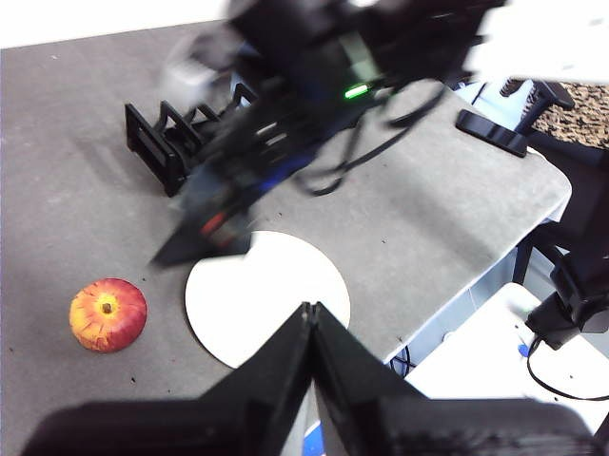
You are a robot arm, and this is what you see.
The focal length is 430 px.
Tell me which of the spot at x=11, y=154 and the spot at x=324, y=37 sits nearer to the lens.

the spot at x=324, y=37

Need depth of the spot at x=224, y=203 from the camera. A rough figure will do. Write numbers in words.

twelve inches

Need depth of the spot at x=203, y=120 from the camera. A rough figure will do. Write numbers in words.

twenty-seven inches

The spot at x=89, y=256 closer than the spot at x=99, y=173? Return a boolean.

true

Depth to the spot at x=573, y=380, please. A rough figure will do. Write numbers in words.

twenty-three inches

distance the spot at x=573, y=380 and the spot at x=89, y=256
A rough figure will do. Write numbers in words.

twenty-five inches

